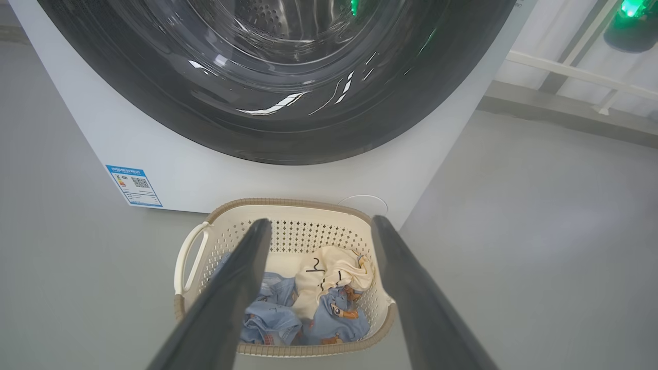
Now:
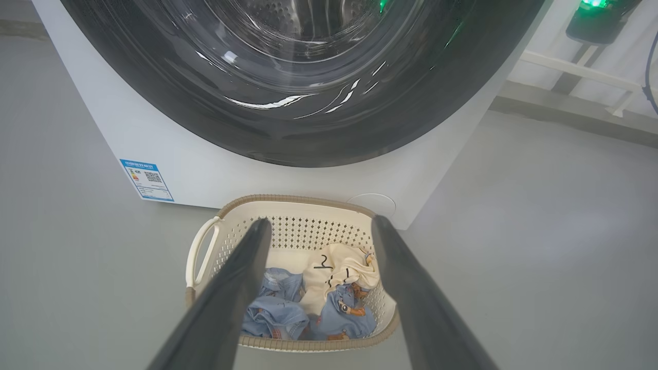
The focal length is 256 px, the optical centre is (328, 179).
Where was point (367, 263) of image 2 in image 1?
[359, 265]
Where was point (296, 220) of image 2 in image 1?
[287, 223]
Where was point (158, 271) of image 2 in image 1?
[146, 279]
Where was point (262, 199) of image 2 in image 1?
[253, 203]
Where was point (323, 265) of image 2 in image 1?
[315, 268]
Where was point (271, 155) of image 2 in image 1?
[260, 157]
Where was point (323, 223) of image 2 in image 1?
[314, 226]
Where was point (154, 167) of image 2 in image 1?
[141, 173]
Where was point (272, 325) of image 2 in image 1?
[264, 331]
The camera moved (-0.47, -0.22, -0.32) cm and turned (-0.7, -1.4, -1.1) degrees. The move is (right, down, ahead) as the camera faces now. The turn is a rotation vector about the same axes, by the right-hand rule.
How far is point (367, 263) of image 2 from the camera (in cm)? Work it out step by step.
Same point in image 1: (359, 265)
Lens distortion: small
Without the rotation = (359, 265) rotated by (0.7, 1.4, 1.1) degrees = (364, 262)
Shift in x = 364 − 367 = -3 px, too small to triangulate
Depth by eye ≈ 40.6 cm
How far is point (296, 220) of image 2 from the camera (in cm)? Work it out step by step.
Same point in image 1: (287, 223)
Lens distortion: small
Without the rotation = (287, 223) rotated by (0.7, 1.4, 1.1) degrees = (293, 219)
Shift in x = 293 − 296 = -3 px, too small to triangulate
Depth by eye ≈ 45.1 cm
